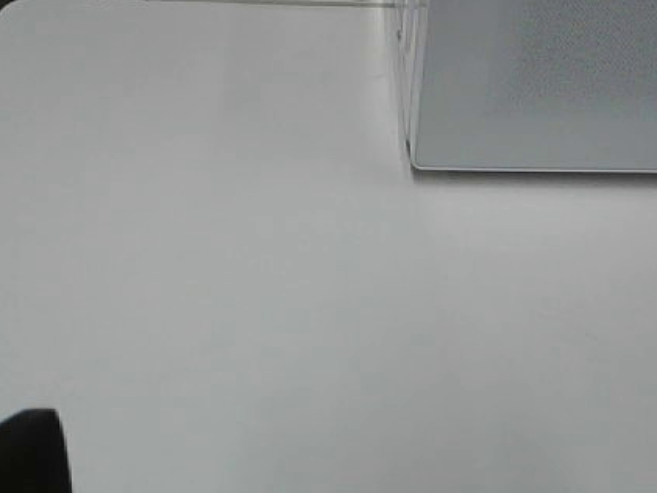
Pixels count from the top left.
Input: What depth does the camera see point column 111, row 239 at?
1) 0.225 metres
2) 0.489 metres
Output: 2
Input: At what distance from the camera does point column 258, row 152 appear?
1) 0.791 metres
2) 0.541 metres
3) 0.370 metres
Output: 2
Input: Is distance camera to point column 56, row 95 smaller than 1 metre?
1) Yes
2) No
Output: 1
